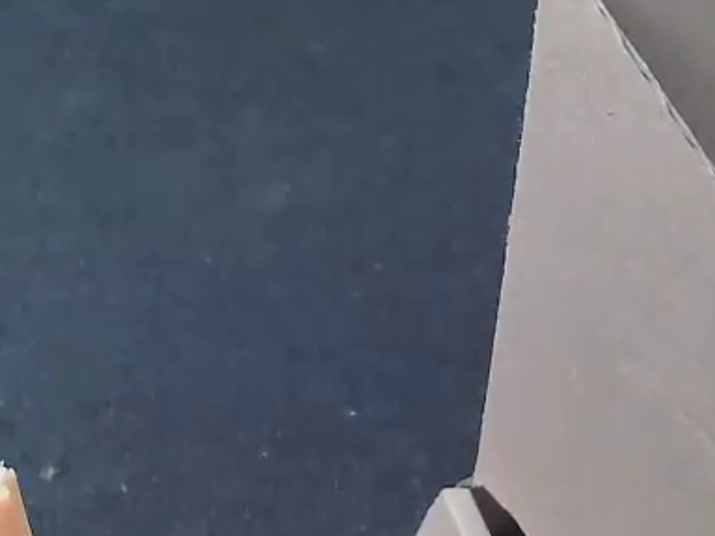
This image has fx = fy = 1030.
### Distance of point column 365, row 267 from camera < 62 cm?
Yes.

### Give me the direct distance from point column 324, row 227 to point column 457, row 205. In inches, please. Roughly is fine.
2 in.

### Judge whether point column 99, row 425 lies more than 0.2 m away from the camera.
Yes.

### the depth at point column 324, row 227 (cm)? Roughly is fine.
34 cm.

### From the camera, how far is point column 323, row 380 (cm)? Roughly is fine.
32 cm.

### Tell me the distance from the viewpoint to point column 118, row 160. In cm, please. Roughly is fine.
35 cm.

